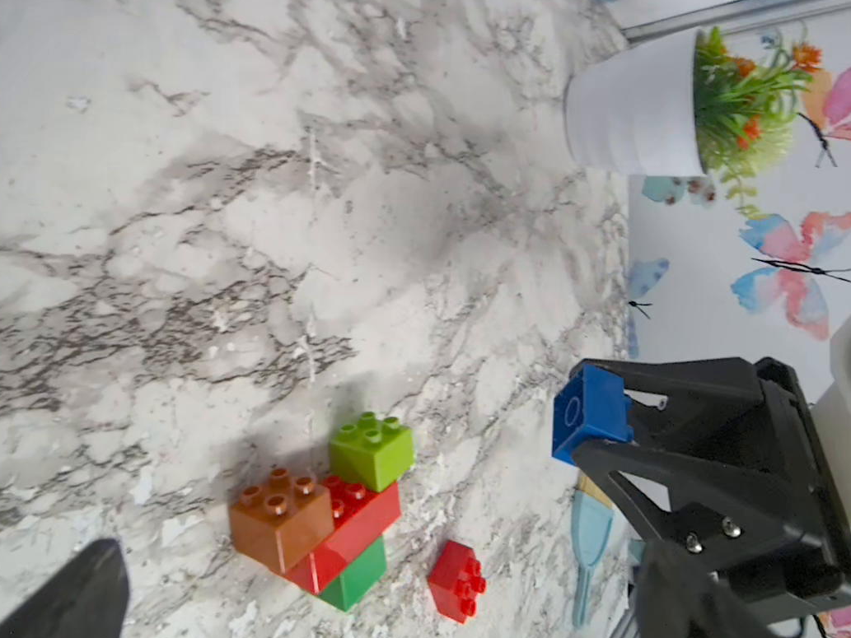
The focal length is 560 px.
Adding atmospheric haze in post, where far objects fade toward gray, which of the square red brick @ (458, 579) or the blue brick @ (589, 412) would fade more toward gray? the square red brick
Going sideways from the left border of the picture to the blue brick @ (589, 412), would the path cross the dark green brick @ (353, 579)'s horizontal position? yes
If an ultrasonic sensor beside the lens pinged both, which echo would return last: the blue brick @ (589, 412) or the square red brick @ (458, 579)? the square red brick
Which side of the blue brick @ (589, 412), right or left, should a spoon go if it must sit between the blue brick @ (589, 412) and the orange brick @ (278, 519) in the picture? left
If this photo were flipped vertically, would the orange brick @ (278, 519) appear on the right or left side of the gripper? left
Answer false or true: in the wrist camera view, the gripper is to the left of the square red brick @ (458, 579). true
